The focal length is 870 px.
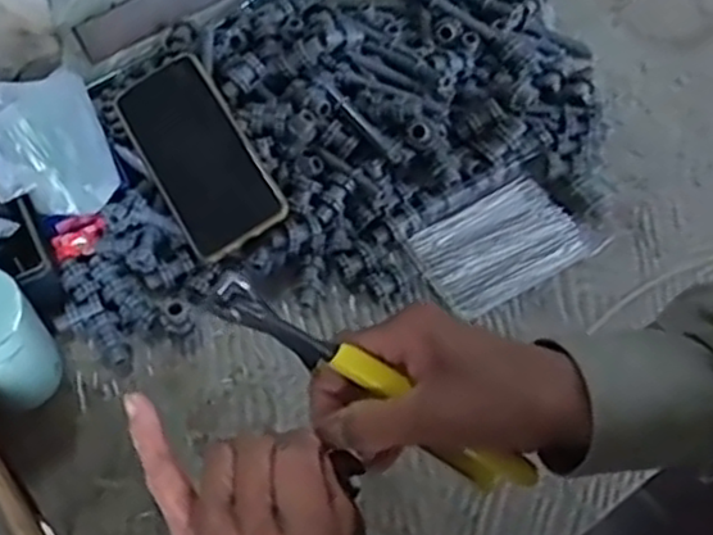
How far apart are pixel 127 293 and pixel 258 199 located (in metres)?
0.121

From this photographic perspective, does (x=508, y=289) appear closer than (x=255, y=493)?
No

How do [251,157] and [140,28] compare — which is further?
[140,28]

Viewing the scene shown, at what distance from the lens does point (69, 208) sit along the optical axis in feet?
2.021

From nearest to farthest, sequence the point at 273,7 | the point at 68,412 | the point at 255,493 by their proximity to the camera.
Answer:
the point at 255,493 → the point at 68,412 → the point at 273,7

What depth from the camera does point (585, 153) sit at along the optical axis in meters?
0.709

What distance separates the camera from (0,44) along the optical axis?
0.717 m

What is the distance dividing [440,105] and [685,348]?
0.330 meters

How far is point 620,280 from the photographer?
2.238 ft

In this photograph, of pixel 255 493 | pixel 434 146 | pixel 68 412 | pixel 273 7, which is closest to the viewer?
pixel 255 493

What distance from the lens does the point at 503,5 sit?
0.760m

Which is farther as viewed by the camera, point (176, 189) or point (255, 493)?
point (176, 189)

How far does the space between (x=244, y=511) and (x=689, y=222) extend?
1.604 ft

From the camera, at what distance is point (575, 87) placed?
2.415 ft

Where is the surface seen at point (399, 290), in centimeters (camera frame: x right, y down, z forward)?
(3.0, 1.7, 65.7)

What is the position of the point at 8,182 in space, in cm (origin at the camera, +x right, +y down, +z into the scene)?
(-24.6, -6.0, 58.6)

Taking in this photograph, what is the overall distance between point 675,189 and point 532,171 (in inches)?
4.41

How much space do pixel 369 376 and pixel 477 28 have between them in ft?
1.428

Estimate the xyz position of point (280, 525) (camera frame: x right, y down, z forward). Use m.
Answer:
(-0.031, 0.101, 0.342)

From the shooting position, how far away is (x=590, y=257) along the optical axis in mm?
689

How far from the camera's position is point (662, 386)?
1.279 ft

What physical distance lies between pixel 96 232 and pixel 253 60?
0.183 m

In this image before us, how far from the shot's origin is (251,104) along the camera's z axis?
0.666 meters
